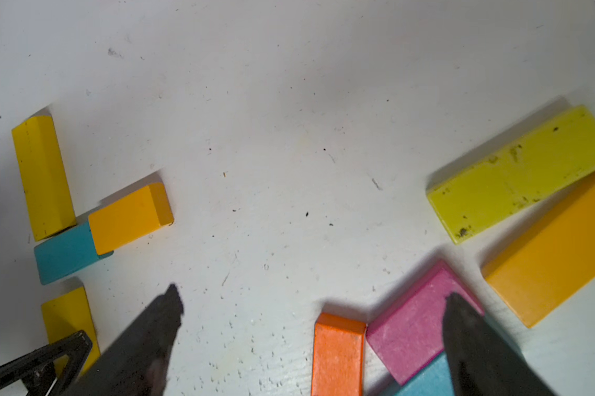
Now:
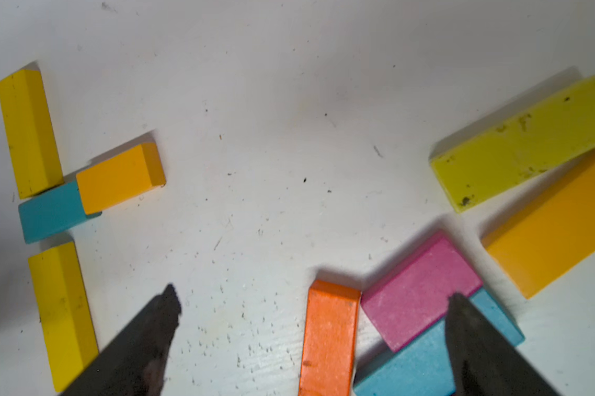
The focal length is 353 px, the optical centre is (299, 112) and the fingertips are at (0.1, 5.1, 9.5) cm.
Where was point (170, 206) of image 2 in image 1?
[179, 244]
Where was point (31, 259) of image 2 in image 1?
[43, 306]
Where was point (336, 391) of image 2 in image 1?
out of view
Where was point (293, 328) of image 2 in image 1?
[302, 362]
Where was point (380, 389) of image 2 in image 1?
out of view
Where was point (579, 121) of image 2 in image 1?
[568, 150]
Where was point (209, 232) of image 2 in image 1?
[217, 268]
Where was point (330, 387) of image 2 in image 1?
out of view
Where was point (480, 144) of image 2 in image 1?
[474, 176]
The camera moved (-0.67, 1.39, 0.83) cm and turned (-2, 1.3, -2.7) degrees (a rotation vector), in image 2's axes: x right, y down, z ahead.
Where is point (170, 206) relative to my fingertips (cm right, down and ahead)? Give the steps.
Match in image 1: (179, 244)
Lens distortion: small, but non-square pixels can throw off triangulation
Depth by eye ~ 24.3 cm
Right of the camera ~ -8.9 cm
Down from the camera ~ 6.1 cm
From the fingertips = (right, down, depth) - fingertips = (-8.9, 6.1, 24.3) - (0.1, 5.1, 9.5) = (-9.0, 1.0, 14.8) cm
Would the fingertips close on that exact spot? no
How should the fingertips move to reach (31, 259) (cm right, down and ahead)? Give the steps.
Match in image 1: (43, 306)
Lens distortion: small, but non-square pixels can throw off triangulation
Depth by eye ~ 25.6 cm
Right of the camera ~ -19.6 cm
Down from the camera ~ 10.0 cm
From the fingertips = (right, down, depth) - fingertips = (-19.6, 10.0, 25.6) - (0.1, 5.1, 9.5) = (-19.7, 4.9, 16.1) cm
Would the fingertips close on that exact spot? no
